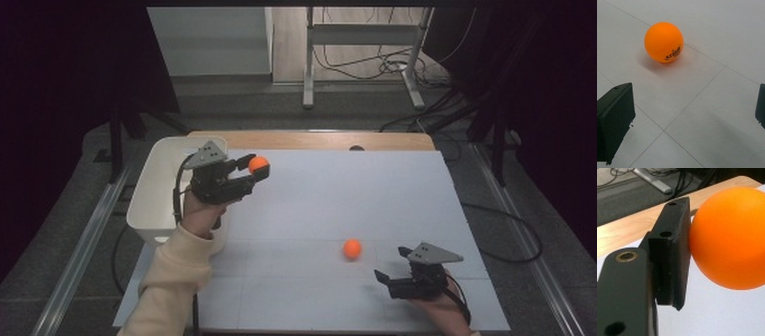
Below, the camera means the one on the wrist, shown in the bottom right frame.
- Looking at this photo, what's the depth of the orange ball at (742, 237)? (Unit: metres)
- 0.09m.
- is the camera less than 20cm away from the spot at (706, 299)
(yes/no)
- No.
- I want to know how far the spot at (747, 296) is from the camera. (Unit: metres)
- 0.36m.
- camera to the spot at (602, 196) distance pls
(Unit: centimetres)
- 189cm.
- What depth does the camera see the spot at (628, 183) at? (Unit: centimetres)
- 207cm.
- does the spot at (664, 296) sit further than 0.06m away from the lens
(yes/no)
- Yes.
